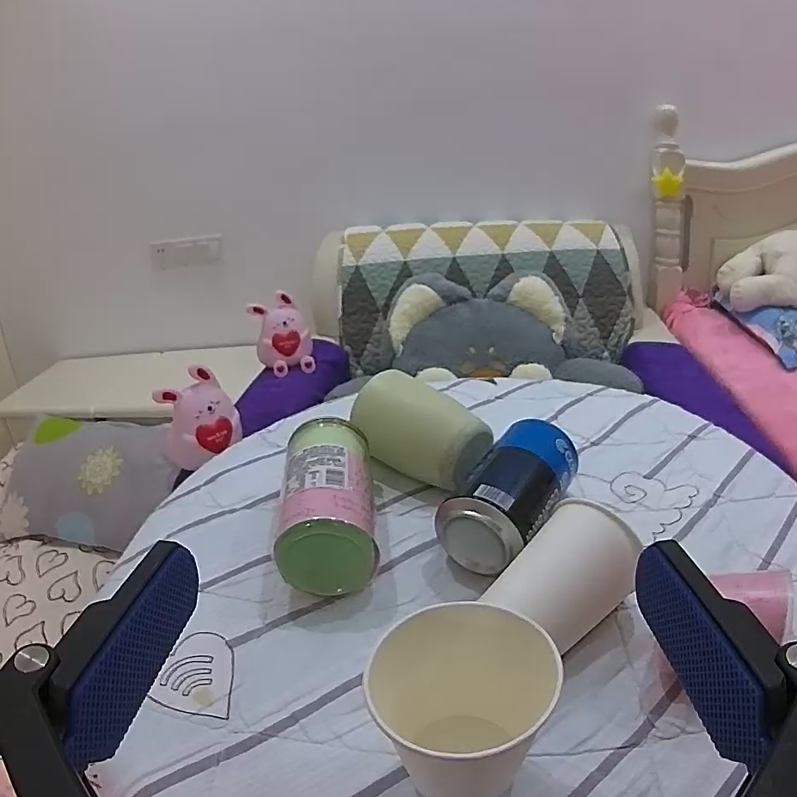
The horizontal direction the pink-and-green can at <327, 506> must move in the image to reach the white paper cup at <464, 695> is right.
the pale green cup at <421, 429> is the destination; in depth from the camera, the white paper cup at <464, 695> goes farther
Shifting the pink-and-green can at <327, 506> onto where the pale green cup at <421, 429> is means going, along the camera's axes, 2.3 inches right, 1.6 inches up and 4.0 inches forward.
